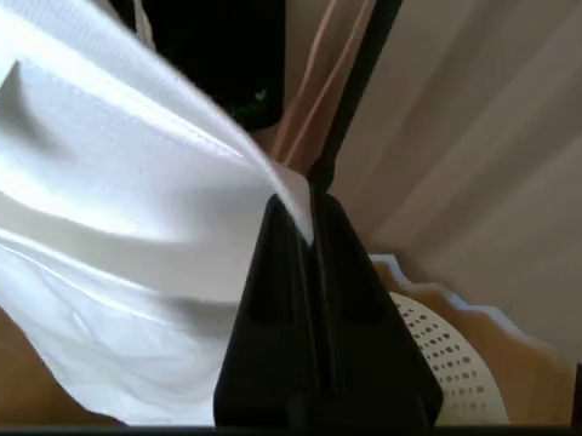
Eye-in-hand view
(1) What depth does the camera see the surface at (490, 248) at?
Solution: The surface at (490, 248) sits about 109.0 centimeters away.
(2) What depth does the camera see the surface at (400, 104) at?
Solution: The surface at (400, 104) sits about 87.3 centimeters away.
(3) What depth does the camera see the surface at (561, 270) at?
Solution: The surface at (561, 270) sits about 102.4 centimeters away.
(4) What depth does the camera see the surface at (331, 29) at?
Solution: The surface at (331, 29) sits about 81.0 centimeters away.
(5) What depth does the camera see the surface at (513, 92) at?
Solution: The surface at (513, 92) sits about 71.3 centimeters away.
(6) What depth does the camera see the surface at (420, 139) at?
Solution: The surface at (420, 139) sits about 92.2 centimeters away.
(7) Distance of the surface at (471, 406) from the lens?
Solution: 96.4 centimeters, roughly.
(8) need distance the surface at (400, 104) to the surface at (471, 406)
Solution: I get 73.6 centimeters.
